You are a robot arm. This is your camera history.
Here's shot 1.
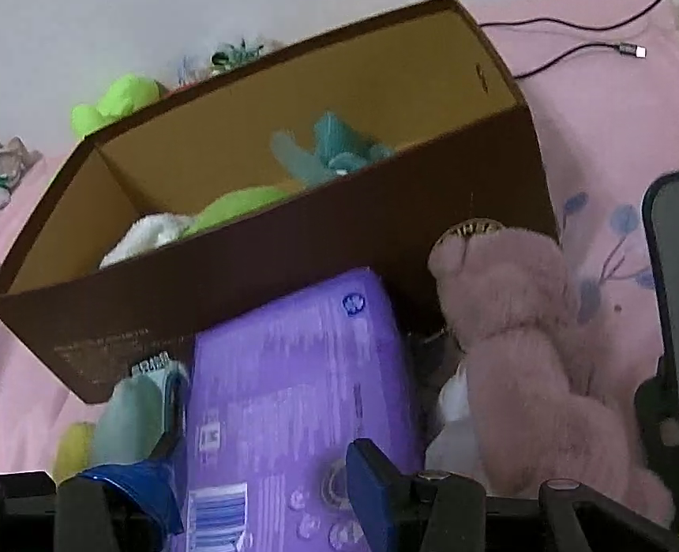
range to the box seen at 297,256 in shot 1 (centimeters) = 27.2
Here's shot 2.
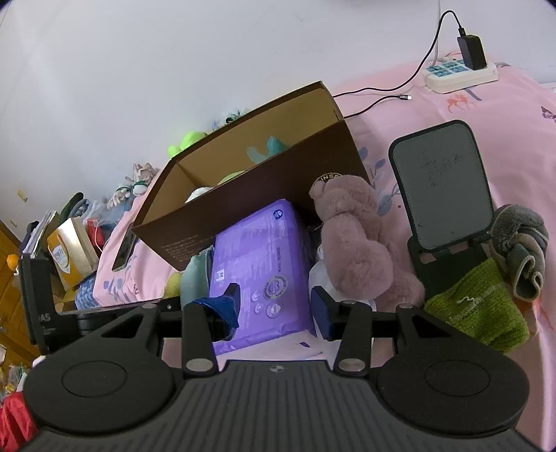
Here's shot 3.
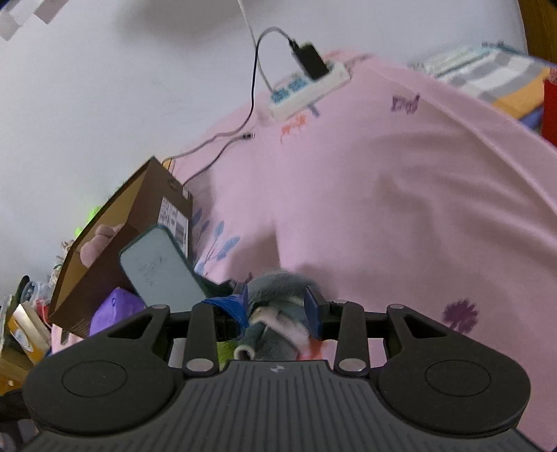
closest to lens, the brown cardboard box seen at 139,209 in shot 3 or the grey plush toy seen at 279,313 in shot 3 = grey plush toy
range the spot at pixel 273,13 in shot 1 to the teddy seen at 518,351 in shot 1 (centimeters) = 60.7
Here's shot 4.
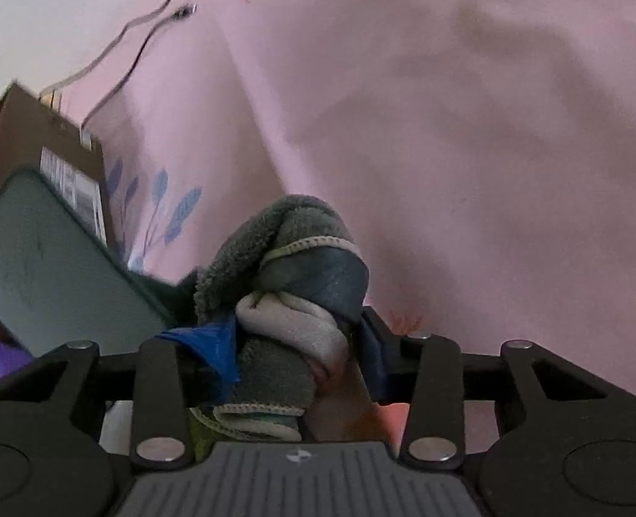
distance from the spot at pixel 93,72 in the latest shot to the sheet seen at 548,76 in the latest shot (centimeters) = 57.4
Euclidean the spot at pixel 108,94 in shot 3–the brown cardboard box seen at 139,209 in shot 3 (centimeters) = 48.9
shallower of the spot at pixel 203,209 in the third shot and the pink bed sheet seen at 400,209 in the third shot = pink bed sheet seen at 400,209 in the third shot
